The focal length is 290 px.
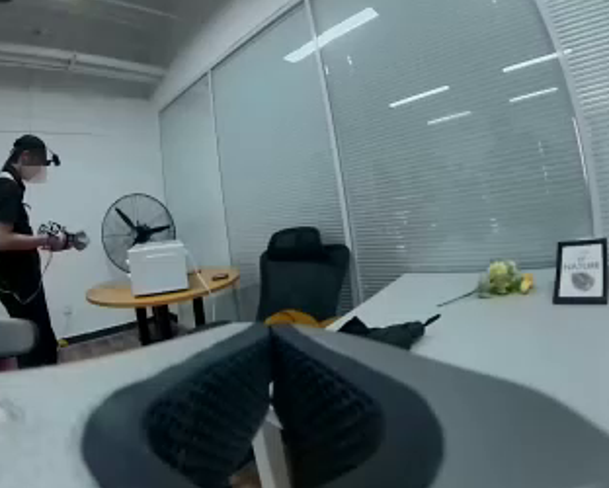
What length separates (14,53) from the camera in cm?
150.5

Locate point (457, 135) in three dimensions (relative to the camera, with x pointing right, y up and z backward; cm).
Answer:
(66.8, 43.6, -114.3)

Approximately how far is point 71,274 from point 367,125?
2.908 metres

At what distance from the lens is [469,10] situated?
95.0 cm

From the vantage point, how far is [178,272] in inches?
59.94

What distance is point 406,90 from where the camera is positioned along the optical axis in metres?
1.228

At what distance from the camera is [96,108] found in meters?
2.466

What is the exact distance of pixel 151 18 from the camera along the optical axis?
2.443 meters

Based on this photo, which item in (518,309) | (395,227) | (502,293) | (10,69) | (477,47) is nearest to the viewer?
(518,309)

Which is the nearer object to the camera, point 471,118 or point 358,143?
point 471,118

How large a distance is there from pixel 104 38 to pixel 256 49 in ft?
6.912

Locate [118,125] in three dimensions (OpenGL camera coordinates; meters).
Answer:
(-2.031, 1.219, -2.638)

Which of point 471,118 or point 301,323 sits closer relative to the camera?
point 471,118

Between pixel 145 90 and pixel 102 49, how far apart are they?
0.690 metres

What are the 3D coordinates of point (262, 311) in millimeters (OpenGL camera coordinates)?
(-226, -375, -1636)

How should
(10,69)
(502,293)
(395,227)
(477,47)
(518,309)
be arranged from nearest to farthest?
(518,309) → (502,293) → (477,47) → (395,227) → (10,69)

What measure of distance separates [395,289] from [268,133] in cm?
125.6

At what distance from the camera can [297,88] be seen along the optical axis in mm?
1611

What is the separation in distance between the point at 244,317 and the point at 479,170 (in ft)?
6.165

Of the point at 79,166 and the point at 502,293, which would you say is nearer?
the point at 502,293

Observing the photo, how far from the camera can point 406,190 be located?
4.402 feet

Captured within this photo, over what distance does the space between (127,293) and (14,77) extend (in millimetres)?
2704

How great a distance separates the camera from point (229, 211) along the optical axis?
7.268 ft
